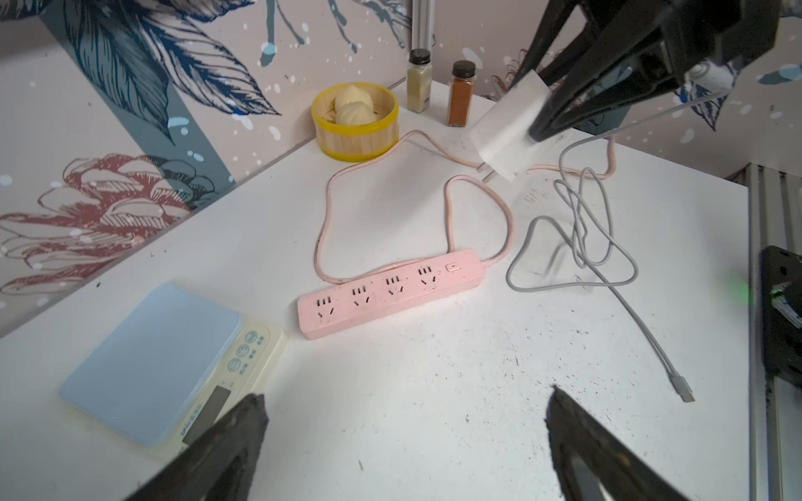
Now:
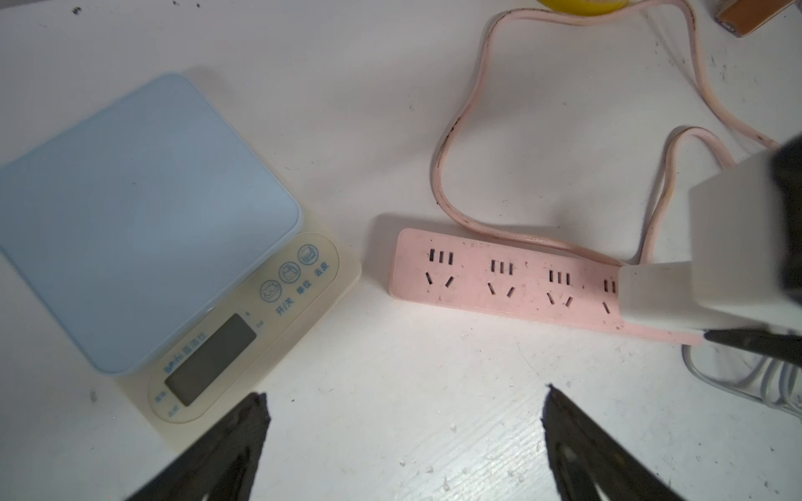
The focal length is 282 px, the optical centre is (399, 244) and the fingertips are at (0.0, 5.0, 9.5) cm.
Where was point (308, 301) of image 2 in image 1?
[256, 360]
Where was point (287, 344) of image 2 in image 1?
[249, 388]
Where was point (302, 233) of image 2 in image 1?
[245, 327]
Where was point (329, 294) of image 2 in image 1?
[267, 351]
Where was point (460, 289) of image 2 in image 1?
[338, 311]
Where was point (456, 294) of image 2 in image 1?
[337, 315]
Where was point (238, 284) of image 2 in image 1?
[214, 369]
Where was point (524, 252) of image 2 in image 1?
[370, 277]
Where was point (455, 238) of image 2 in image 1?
[328, 289]
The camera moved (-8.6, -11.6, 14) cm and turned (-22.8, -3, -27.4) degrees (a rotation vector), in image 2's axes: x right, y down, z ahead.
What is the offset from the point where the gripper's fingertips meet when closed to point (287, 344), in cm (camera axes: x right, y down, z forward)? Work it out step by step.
Same point in image 1: (249, 388)
Lens distortion: small
Without the rotation = (249, 388) rotated by (22.8, 3, 27.4) degrees = (256, 195)
Parallax in y = 195 - 344 = -149 px
Pixels from centre = 195 - 244 = -49 px
Depth = (focal length * move down - pixels from centre * move ahead) / parallax = (282 * (-11.6) - (-49) * 14) / (-149) = (-3271.2 - (-686)) / (-149) = -2585.2 / (-149) = 17.4 cm
Right of the camera ~ -6.9 cm
Down from the camera ~ 5.7 cm
Offset = (right, down, depth) - fingertips = (-6.9, 5.7, 17.4) - (0.0, 5.0, 9.5) = (-6.9, 0.7, 7.9) cm
If I closed now, would that point be between the fingertips? no
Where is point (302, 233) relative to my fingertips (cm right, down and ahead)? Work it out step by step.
Same point in image 1: (245, 327)
Lens distortion: small, but non-square pixels can throw off triangulation
Depth ~ 17.9 cm
Right of the camera = (x - centre x) * depth / focal length = (302 - 399) * 17.9 / 282 = -6.2 cm
Down from the camera = (y - centre y) * depth / focal length = (233 - 244) * 17.9 / 282 = -0.7 cm
Offset = (right, down, depth) - fingertips = (-6.2, -0.7, 17.9) - (0.0, 5.0, 9.5) = (-6.2, -5.7, 8.4) cm
If I closed now, would that point be between the fingertips? no
